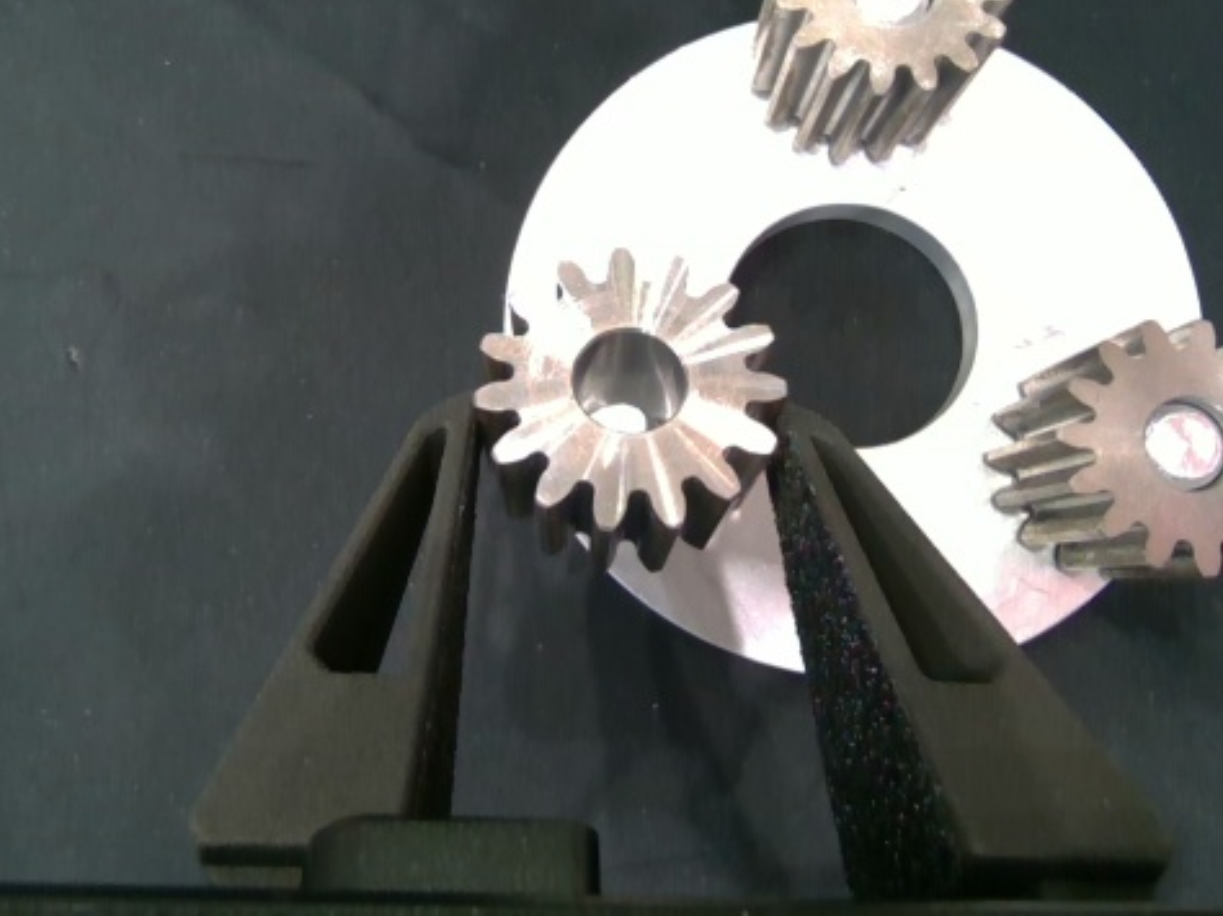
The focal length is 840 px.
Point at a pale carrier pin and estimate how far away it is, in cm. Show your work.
Position in the image: (1188, 439)
Edge pixels: (1166, 475), (1208, 413)
Span in pixels = √((1208 − 1166)² + (475 − 413)²) = 75 px
Physical span ≈ 1.2 cm
Depth = focal length × physical span ÷ span in pixels = 840 × 1.2 ÷ 75 = 13.4 cm
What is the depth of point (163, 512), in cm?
17.4
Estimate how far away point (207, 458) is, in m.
0.17
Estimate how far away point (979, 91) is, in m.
0.17
